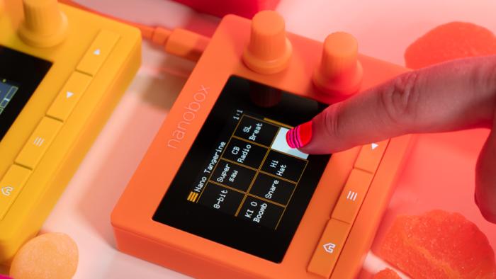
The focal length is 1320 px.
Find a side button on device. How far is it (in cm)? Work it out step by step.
Position in the image: (352, 196)
Endpoints: (341, 220), (364, 171)
Size in pixels = √((364 − 341)² + (220 − 171)²) = 54 px
True size ≈ 1.5 cm
Distance = focal length × true size ÷ size in pixels = 1320 × 1.5 ÷ 54 = 36.7 cm
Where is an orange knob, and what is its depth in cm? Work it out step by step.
Position in the image: (339, 65)
Endpoints: (336, 93), (342, 32)
Size in pixels = √((342 − 336)² + (93 − 32)²) = 61 px
True size ≈ 1.7 cm
Distance = focal length × true size ÷ size in pixels = 1320 × 1.7 ÷ 61 = 36.8 cm
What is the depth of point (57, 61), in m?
0.384
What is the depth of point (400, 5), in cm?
42.0
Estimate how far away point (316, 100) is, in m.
0.378
